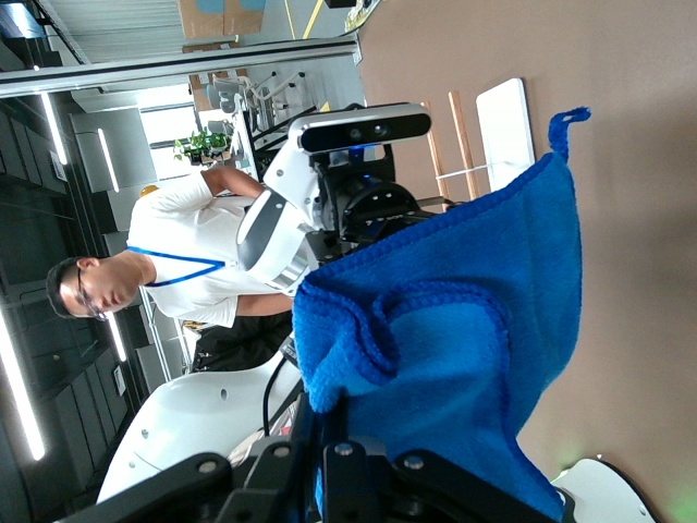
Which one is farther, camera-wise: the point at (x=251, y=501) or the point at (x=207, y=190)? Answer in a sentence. Of the two, the point at (x=251, y=501) and the point at (x=207, y=190), the farther is the point at (x=207, y=190).
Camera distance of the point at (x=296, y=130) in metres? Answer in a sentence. Judging by eye, the point at (x=296, y=130) is 0.287 m from the camera.
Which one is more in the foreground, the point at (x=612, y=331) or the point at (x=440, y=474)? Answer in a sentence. From the camera's viewpoint, the closer of the point at (x=612, y=331) and the point at (x=440, y=474) is the point at (x=440, y=474).
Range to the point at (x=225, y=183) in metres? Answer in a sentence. The point at (x=225, y=183) is at a depth of 1.363 m.
